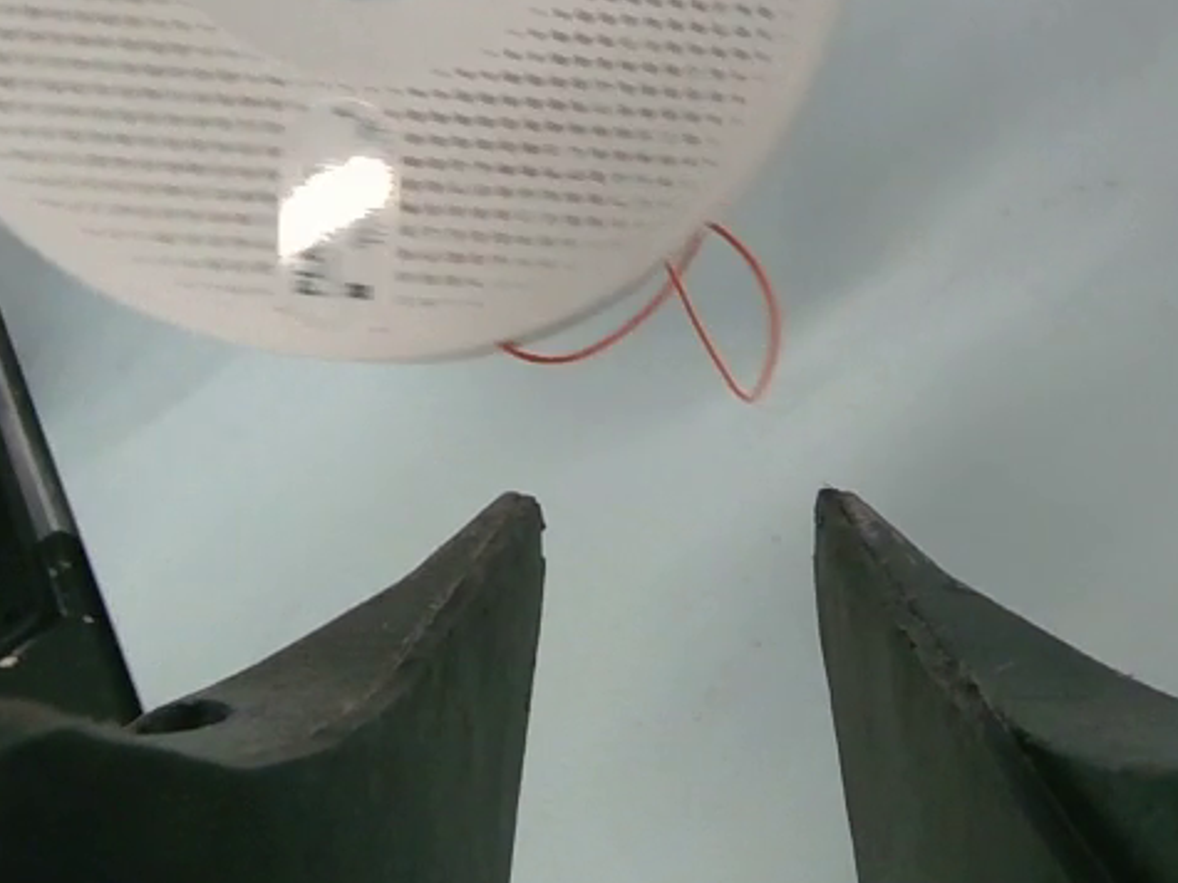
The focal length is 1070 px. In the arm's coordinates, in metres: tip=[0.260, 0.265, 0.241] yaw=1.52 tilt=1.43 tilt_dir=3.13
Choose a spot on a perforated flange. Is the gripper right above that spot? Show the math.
Perforated flange: pixel (360, 179)
Going straight down, the gripper lands at: (856, 800)
Offset right in the picture ≈ -0.064 m
Offset up in the picture ≈ 0.078 m
Picture right, in the arm's axes = (cos(yaw), sin(yaw)) = (cos(1.52), sin(1.52)) = (0.051, 0.999)
Picture up, in the arm's axes = (-sin(yaw), cos(yaw)) = (-0.999, 0.051)
Move = offset right × picture right + offset up × picture up = -0.064 × (0.051, 0.999) + 0.078 × (-0.999, 0.051) = (-0.081, -0.060) m
Target = tip + move = (0.260, 0.265) + (-0.081, -0.060) = (0.179, 0.205) m
Distance to move = √((-0.081)² + (-0.060)²) = 0.101 m
Lined up (within 0.02 m)? 0.101 ≥ 0.02, so no
